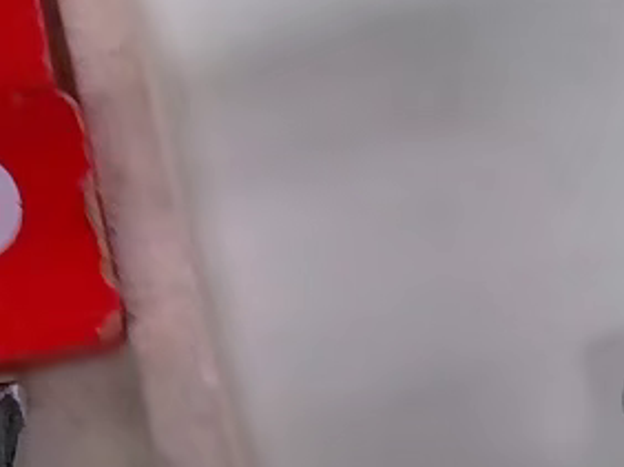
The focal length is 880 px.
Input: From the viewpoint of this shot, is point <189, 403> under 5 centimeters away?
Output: no
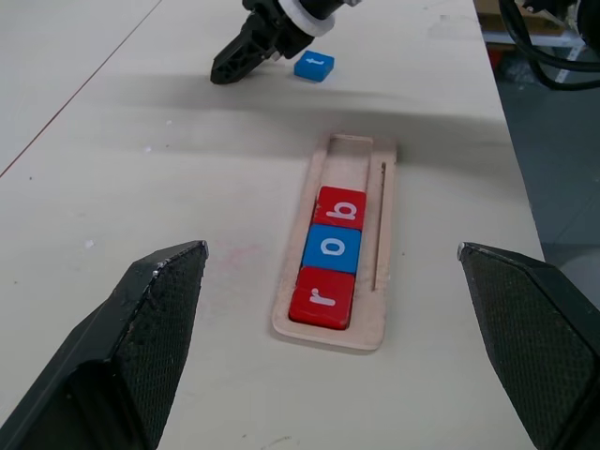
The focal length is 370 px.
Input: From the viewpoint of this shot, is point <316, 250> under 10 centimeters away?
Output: no
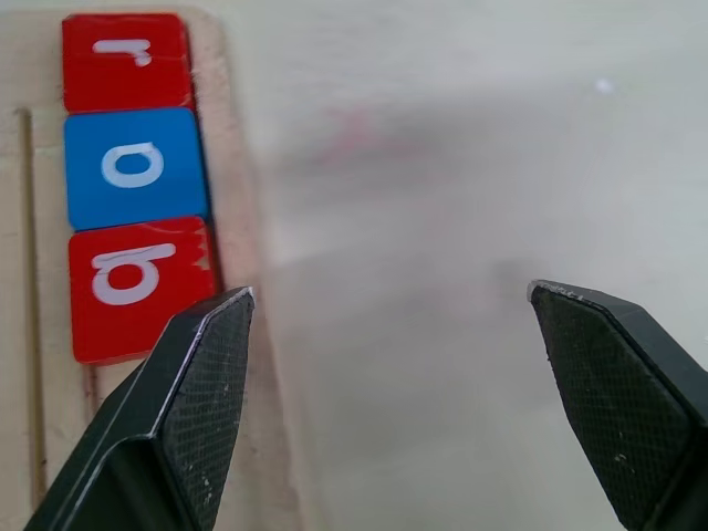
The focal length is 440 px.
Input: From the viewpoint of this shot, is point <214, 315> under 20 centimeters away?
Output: yes
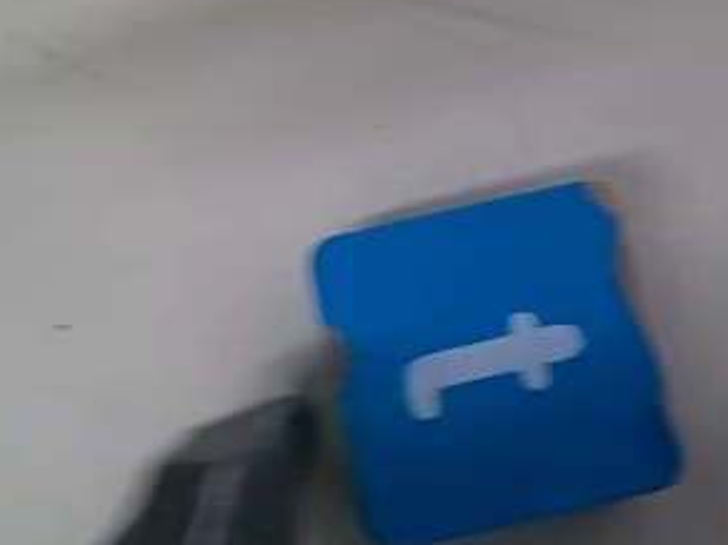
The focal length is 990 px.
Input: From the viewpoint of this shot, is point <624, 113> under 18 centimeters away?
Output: yes
